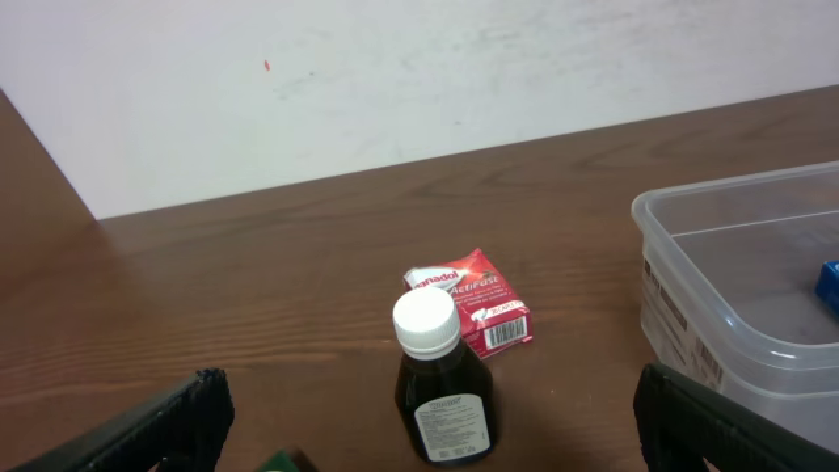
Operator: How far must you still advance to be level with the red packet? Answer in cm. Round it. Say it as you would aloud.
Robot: Seventeen centimetres.
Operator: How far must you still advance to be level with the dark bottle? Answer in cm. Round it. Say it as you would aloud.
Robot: Eight centimetres.
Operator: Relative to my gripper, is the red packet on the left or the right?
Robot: Right.
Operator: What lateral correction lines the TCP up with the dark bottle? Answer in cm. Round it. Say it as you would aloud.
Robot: One centimetre right.
